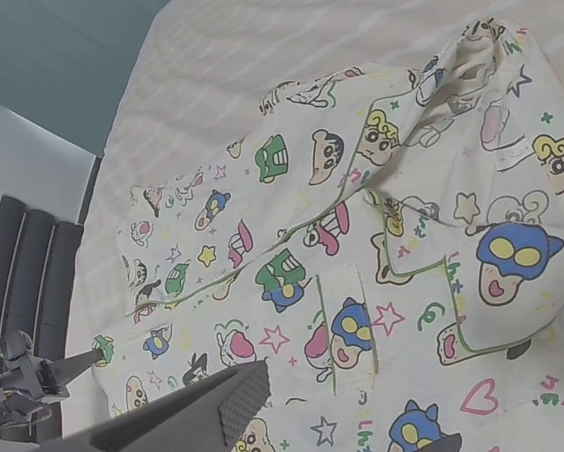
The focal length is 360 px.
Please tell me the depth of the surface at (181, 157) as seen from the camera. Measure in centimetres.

57.4

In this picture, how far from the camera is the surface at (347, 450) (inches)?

9.1

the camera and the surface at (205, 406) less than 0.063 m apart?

No.

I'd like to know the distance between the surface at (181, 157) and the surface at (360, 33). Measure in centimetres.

32.8

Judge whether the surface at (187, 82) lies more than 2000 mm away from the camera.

No.

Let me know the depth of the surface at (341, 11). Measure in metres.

0.422

